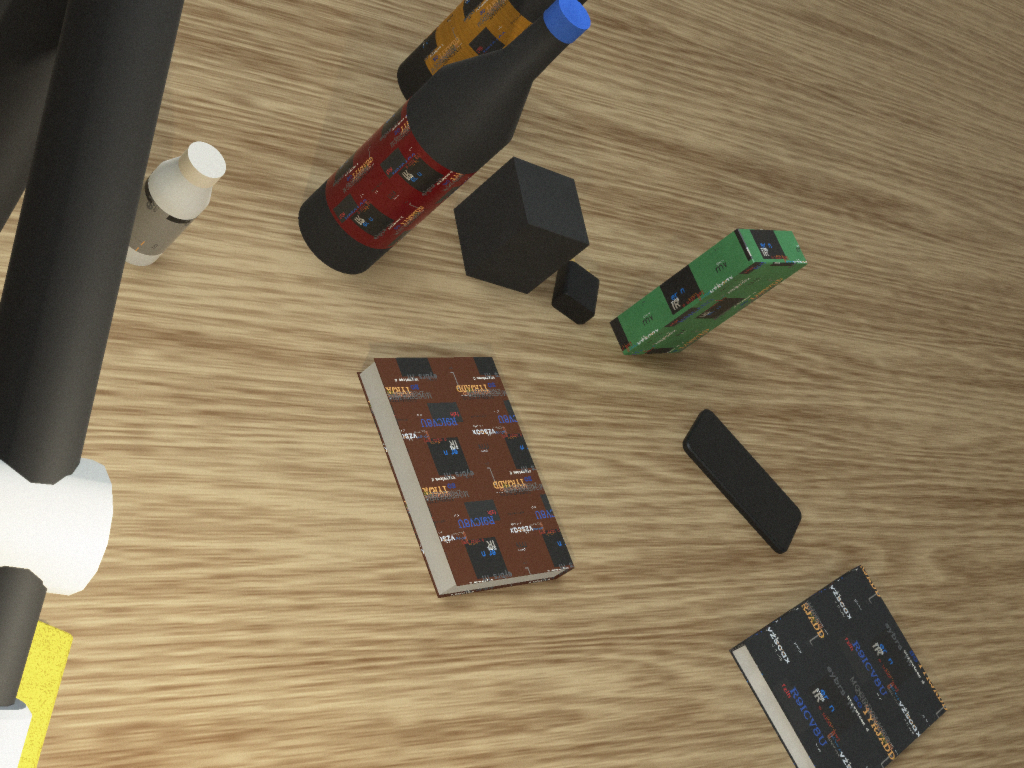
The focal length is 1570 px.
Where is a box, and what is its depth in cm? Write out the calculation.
Pixel: (708, 291)
Edges: (622, 350), (791, 232)
Size in pixels = √((791 − 622)² + (350 − 232)²) = 206 px
Actual size ≈ 19.1 cm
Distance from the camera = focal length × actual size ÷ size in pixels = 1570 × 19.1 ÷ 206 = 145.6 cm
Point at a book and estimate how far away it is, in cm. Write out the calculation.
Pixel: (464, 473)
Edges: (425, 358), (507, 586)
Size in pixels = √((507 − 425)² + (586 − 358)²) = 242 px
Actual size ≈ 19.5 cm
Distance from the camera = focal length × actual size ÷ size in pixels = 1570 × 19.5 ÷ 242 = 126.5 cm
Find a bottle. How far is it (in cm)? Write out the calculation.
Pixel: (431, 145)
Edges: (414, 94), (482, 165)
Size in pixels = √((482 − 414)² + (165 − 94)²) = 98 px
Actual size ≈ 7.3 cm
Distance from the camera = focal length × actual size ÷ size in pixels = 1570 × 7.3 ÷ 98 = 116.9 cm
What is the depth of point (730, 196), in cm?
176.9
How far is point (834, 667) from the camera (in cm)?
143.2
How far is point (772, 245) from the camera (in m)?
1.42
